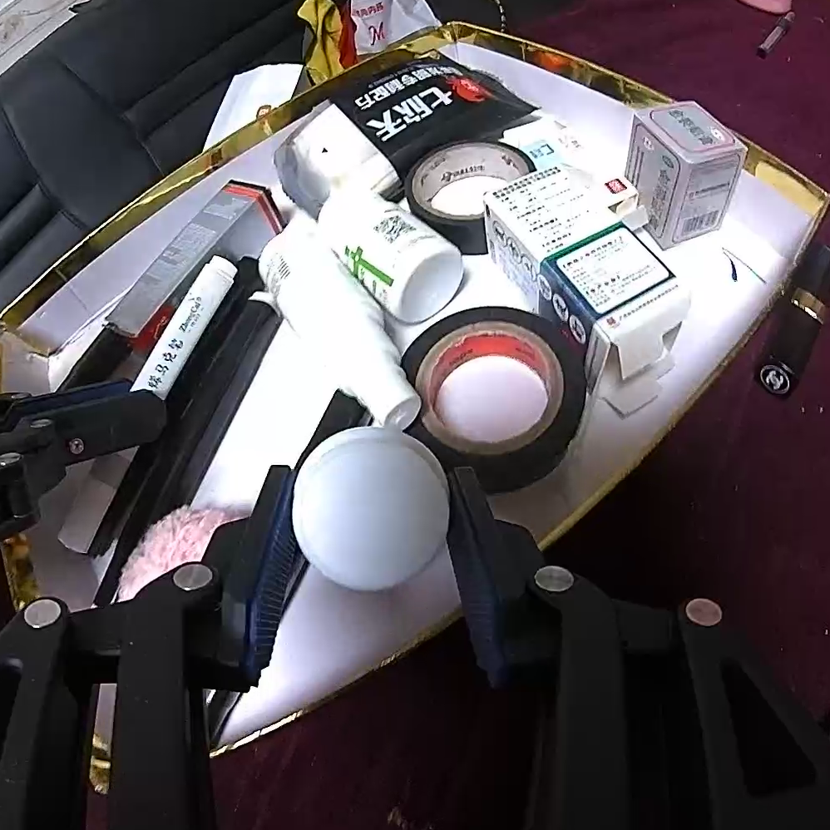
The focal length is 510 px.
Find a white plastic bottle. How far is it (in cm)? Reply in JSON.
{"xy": [370, 510], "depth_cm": 9.0}
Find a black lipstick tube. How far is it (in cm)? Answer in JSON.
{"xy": [802, 314], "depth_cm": 13.6}
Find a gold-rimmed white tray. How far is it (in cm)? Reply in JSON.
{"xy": [782, 190], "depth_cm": 14.0}
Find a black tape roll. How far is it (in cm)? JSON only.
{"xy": [495, 389], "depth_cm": 16.2}
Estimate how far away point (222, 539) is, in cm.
9.1
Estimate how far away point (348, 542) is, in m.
0.09
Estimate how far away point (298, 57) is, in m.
0.96
